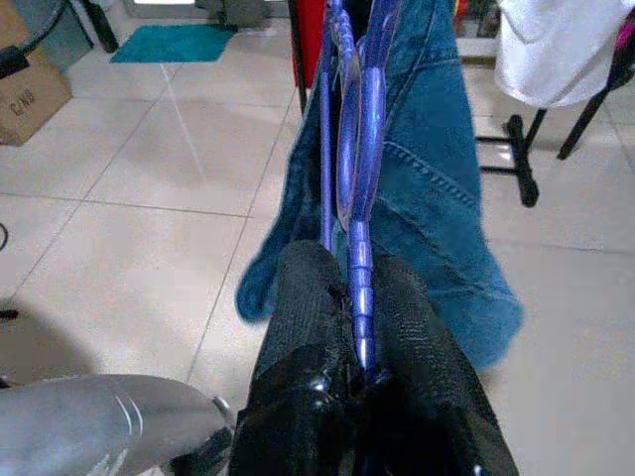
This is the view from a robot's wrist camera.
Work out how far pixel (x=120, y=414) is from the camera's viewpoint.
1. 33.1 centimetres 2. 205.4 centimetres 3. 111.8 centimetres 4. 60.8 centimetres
1

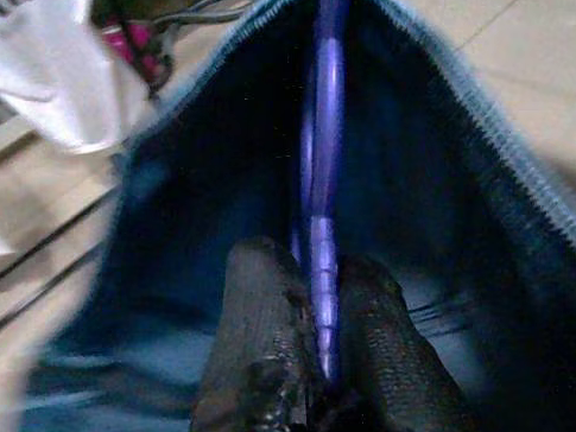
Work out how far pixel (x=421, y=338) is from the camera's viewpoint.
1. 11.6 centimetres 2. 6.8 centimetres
2

